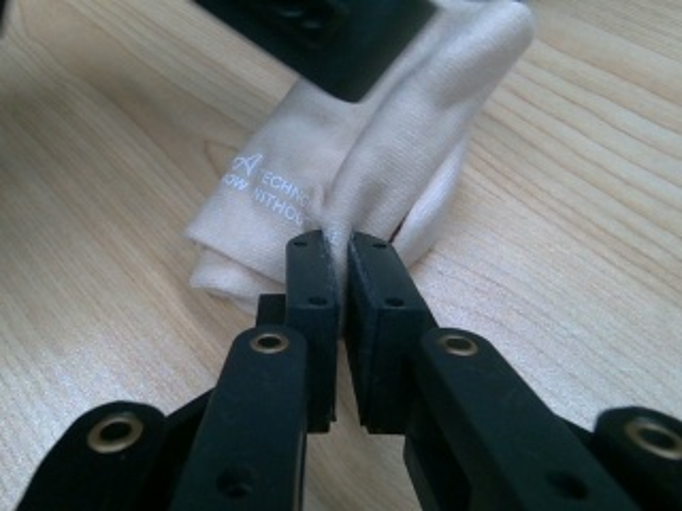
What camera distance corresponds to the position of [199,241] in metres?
0.096

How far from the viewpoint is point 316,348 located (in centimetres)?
7.4

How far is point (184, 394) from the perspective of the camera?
4.19 inches

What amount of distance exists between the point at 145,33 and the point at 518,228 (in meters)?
0.151

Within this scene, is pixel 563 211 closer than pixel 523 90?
Yes

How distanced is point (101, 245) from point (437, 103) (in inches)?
3.81

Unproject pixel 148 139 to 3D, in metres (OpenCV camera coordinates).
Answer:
(-0.063, -0.038, 0.145)

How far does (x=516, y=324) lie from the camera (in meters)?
0.117

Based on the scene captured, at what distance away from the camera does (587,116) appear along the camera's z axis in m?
0.151

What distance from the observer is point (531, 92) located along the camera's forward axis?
15.5 centimetres

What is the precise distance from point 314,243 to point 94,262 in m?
0.072

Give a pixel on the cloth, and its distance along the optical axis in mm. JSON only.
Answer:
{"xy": [380, 150], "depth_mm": 92}

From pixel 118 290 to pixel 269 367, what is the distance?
75 mm

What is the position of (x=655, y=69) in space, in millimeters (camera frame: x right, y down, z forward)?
(102, -61, 161)

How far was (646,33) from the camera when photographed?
170 millimetres

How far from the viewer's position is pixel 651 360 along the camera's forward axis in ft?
0.371

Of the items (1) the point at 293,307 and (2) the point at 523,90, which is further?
(2) the point at 523,90

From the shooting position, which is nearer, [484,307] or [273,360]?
[273,360]
